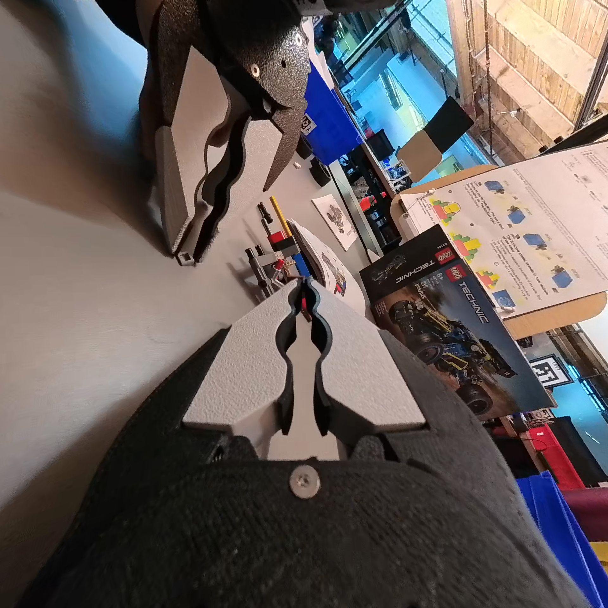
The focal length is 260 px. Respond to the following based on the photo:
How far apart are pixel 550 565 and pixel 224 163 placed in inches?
8.65

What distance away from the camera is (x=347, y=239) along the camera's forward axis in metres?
0.486

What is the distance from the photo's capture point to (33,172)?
0.116m

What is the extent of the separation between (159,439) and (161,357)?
0.072 meters

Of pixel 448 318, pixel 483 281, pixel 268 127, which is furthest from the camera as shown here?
pixel 483 281

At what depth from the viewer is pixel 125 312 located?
4.72 inches

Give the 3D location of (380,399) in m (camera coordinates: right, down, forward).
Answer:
(0.021, 0.026, 0.070)

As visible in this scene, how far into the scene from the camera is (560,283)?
40.9cm

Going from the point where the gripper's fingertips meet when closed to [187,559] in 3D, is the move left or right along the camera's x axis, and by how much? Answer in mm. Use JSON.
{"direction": "left", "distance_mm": 18}

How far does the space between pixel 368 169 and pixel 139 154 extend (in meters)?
2.280

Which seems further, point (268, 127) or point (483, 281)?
point (483, 281)

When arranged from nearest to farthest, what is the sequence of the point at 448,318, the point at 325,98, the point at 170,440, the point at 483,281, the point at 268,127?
the point at 170,440
the point at 268,127
the point at 448,318
the point at 483,281
the point at 325,98

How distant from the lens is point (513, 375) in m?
0.285

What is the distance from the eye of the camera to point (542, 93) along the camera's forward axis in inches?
173.60

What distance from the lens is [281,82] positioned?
158mm

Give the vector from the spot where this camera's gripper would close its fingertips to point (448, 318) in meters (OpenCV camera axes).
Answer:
(0.190, 0.033, 0.183)

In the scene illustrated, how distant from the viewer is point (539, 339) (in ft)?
4.243

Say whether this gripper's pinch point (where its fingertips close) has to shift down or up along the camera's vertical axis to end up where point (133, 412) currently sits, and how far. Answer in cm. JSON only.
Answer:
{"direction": "down", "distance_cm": 5.9}

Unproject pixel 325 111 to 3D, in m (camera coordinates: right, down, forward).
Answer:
(0.044, -0.388, 0.514)

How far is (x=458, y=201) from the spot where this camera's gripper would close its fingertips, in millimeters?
491

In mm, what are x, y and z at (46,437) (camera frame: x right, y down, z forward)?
(-84, 44, 83)

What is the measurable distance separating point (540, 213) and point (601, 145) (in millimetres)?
232

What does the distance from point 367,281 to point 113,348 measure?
1.219 feet

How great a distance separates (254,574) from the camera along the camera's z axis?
39mm

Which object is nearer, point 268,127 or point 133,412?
point 133,412

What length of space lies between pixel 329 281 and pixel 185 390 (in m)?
0.212
